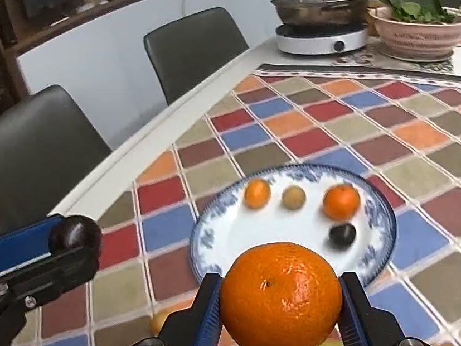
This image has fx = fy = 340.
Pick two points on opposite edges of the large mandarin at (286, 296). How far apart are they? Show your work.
Real size: about 3.9 cm
Edge pixels: (225, 329), (334, 272)
Size in pixels = sqrt((334 - 225)^2 + (329 - 272)^2) = 123 px
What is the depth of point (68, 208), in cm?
47.2
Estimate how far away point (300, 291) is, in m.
0.097
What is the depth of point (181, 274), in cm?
34.5
